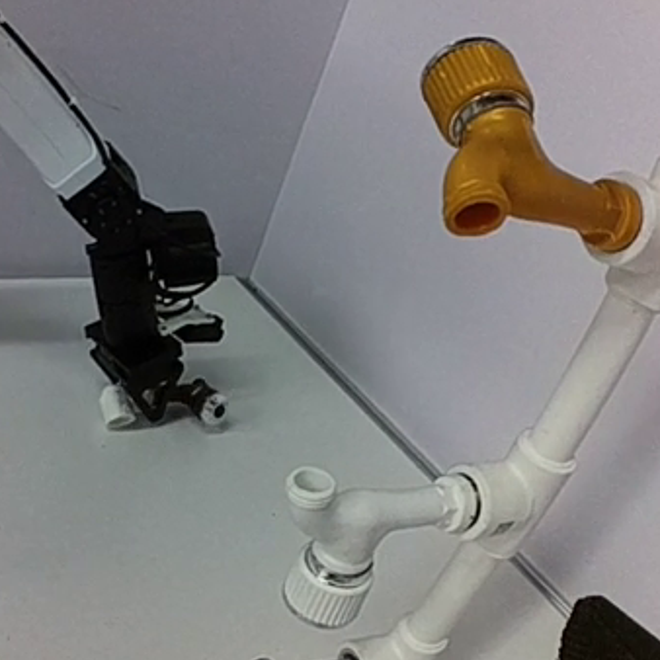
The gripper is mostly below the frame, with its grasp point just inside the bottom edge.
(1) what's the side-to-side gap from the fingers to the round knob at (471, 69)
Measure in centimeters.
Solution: Right by 7 cm
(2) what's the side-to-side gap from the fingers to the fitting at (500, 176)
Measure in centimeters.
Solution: Right by 7 cm
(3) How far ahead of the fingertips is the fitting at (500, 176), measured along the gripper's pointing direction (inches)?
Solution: 5 in
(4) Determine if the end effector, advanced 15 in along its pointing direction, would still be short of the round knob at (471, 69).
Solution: No
